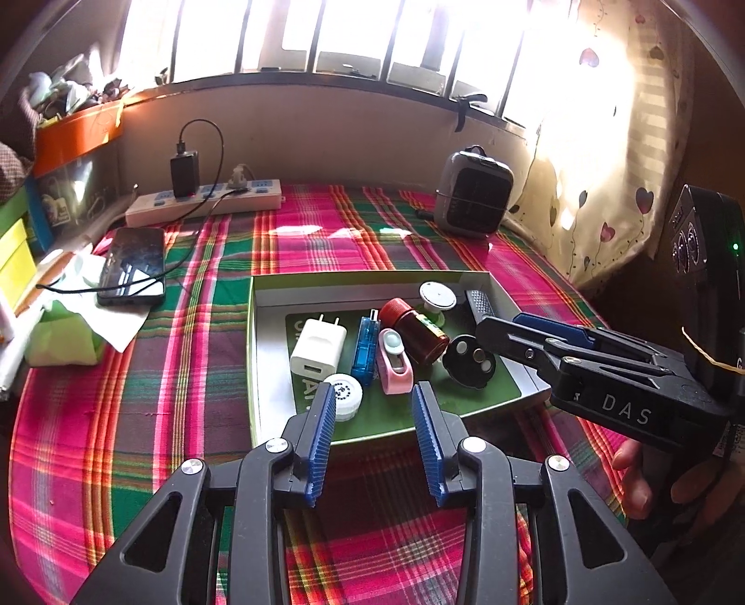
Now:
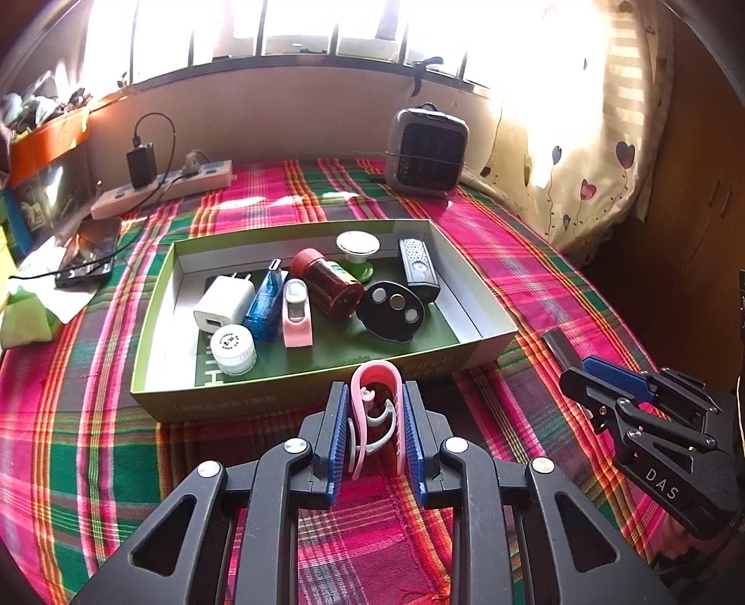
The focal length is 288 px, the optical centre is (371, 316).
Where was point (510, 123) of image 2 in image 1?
[541, 163]
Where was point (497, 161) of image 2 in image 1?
[526, 200]
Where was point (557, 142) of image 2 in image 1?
[584, 187]
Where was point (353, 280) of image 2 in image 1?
[442, 335]
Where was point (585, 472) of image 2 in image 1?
[607, 491]
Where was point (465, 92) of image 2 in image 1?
[503, 130]
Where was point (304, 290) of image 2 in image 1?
[400, 341]
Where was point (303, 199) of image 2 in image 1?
[361, 233]
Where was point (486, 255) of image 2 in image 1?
[527, 302]
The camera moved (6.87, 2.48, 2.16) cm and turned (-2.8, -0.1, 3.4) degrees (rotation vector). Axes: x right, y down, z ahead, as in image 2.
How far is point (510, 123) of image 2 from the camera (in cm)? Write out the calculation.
Same point in image 1: (541, 163)
Lens distortion: too large to triangulate
Depth: about 47.7 cm
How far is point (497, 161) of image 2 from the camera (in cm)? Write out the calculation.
Same point in image 1: (526, 200)
Lens distortion: too large to triangulate
Depth: about 54.4 cm
